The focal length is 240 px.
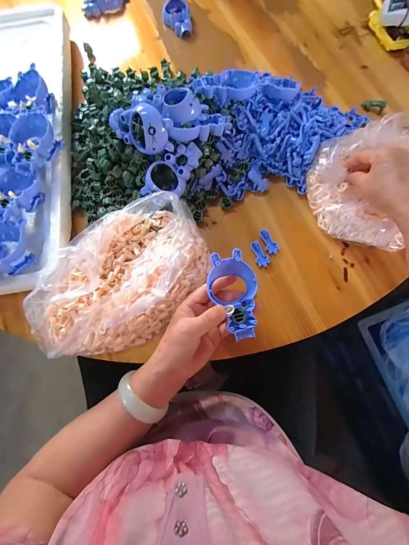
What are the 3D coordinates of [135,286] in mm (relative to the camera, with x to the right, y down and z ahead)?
(-92, 19, 324)

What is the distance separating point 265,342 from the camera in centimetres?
33.2

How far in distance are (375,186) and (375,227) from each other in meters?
0.060

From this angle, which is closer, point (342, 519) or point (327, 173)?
point (342, 519)

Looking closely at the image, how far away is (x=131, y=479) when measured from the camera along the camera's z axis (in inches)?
9.09

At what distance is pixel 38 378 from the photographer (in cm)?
131.2

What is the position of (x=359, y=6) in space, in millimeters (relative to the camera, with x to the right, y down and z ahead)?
(346, -596, 546)

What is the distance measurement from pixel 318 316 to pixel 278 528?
8.90 inches

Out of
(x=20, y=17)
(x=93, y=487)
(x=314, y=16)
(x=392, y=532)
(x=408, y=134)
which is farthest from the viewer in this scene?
(x=314, y=16)

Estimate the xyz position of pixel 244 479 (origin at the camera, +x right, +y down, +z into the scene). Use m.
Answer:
(0.038, 0.195, 0.230)

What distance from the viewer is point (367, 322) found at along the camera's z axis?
675 mm

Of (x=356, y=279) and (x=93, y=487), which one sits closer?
(x=93, y=487)

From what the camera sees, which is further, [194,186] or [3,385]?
[3,385]

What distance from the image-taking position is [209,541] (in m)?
0.186

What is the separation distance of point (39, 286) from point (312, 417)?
576 mm

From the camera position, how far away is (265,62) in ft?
1.633

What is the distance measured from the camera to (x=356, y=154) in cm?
33.6

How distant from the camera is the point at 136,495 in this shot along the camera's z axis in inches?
8.51

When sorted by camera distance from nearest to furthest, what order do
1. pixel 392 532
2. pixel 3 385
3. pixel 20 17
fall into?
pixel 392 532
pixel 20 17
pixel 3 385

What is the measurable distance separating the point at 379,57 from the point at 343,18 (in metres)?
0.126

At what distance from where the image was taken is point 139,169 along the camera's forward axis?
370mm

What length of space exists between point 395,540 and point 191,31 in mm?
800

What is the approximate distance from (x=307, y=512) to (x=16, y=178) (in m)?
0.507
